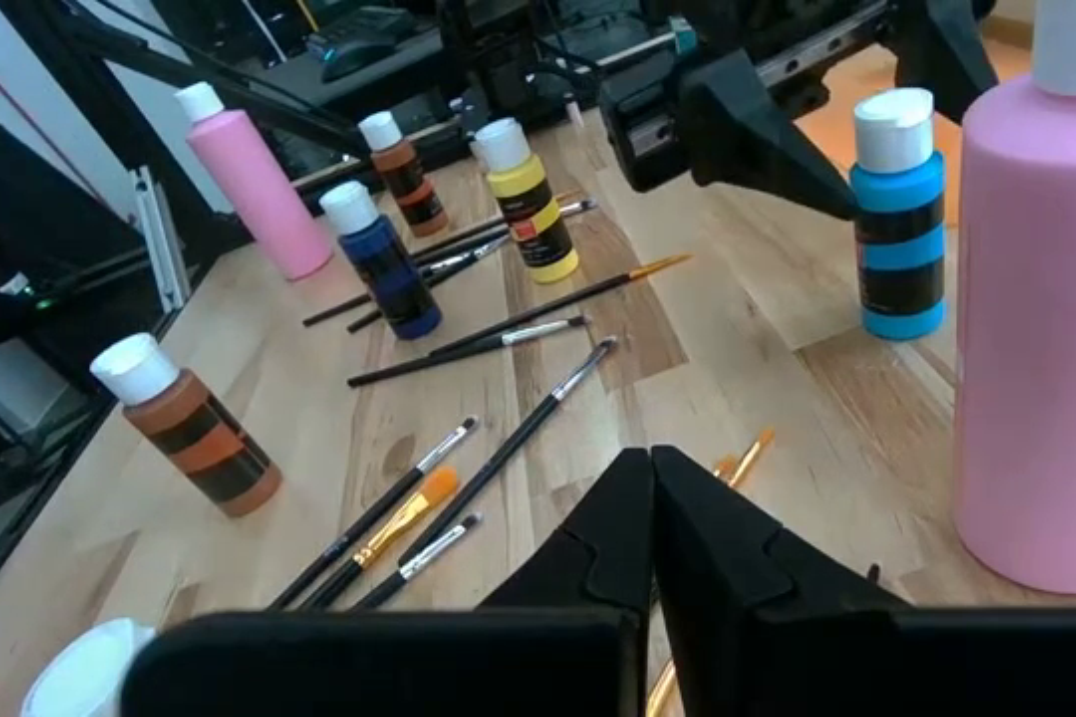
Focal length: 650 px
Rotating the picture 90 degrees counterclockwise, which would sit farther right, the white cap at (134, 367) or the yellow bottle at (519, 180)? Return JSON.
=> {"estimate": "the white cap"}
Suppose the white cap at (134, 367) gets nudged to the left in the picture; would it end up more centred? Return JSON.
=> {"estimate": "no"}
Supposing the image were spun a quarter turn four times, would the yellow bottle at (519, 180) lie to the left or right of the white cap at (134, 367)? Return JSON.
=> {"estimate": "right"}
